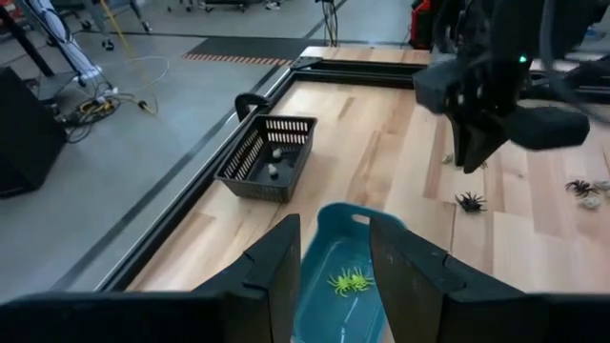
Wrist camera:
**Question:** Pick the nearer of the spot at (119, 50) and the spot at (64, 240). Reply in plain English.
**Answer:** That's the spot at (64, 240).

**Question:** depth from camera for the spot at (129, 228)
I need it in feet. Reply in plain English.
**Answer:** Roughly 5.2 feet.

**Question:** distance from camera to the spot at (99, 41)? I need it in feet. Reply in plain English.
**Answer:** I'd say 12.7 feet.

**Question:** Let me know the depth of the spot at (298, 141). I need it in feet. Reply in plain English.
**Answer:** 1.7 feet, roughly.

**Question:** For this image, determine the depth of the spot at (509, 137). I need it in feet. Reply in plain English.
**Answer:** 0.9 feet, roughly.

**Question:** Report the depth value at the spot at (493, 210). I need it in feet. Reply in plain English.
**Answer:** I'd say 1.3 feet.

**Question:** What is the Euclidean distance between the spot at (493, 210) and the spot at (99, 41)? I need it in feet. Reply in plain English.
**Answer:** They're about 15.9 feet apart.

